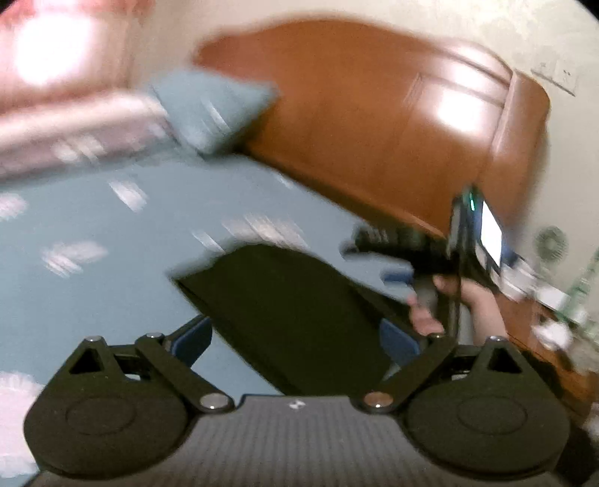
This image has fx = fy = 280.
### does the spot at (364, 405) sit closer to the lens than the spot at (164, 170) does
Yes

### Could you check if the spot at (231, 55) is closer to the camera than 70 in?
Yes

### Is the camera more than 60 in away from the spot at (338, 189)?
No

